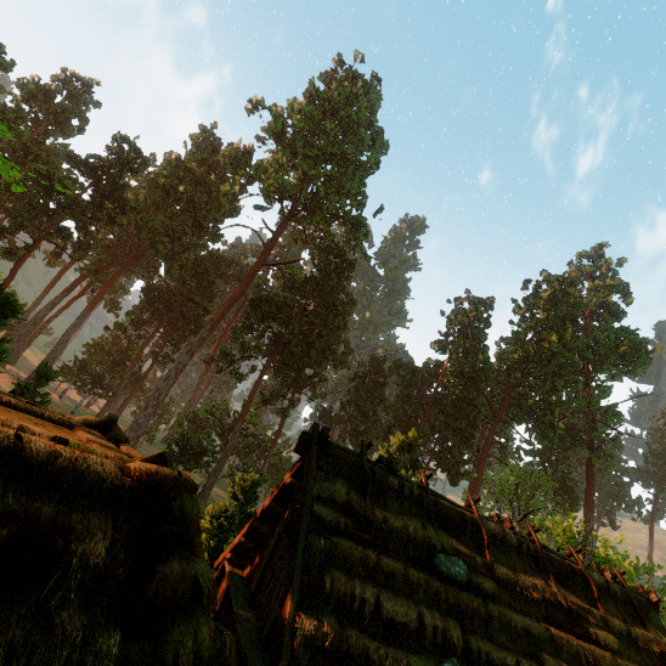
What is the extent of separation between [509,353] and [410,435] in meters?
38.0

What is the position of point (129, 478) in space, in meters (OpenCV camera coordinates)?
(-2.39, 1.71, 4.78)

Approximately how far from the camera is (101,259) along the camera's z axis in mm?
44820

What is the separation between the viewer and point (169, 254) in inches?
1811

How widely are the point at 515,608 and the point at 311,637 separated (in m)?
5.69

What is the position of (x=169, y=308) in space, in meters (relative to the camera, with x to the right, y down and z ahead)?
(-19.36, -3.07, 47.32)

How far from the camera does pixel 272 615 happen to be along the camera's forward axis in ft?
26.3

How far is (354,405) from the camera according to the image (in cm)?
4987

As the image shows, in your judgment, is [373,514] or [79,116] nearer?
[373,514]

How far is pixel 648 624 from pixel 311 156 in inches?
1603

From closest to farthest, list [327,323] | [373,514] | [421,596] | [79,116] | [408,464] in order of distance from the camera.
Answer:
[421,596] < [373,514] < [408,464] < [327,323] < [79,116]

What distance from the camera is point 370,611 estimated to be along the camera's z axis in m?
7.10

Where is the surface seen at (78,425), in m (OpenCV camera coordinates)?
(-3.83, 1.39, 6.12)

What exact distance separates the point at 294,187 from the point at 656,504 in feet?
276

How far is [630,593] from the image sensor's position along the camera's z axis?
11677mm

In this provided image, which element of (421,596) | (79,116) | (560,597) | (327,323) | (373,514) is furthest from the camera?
(79,116)

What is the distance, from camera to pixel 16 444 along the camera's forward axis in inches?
152

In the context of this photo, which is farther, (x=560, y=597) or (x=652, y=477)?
(x=652, y=477)

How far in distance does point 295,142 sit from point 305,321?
1981cm

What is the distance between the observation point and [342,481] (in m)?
9.25

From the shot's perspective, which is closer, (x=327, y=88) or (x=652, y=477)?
(x=327, y=88)

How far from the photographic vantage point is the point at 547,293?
5038 cm

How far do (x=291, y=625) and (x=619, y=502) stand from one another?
274 ft
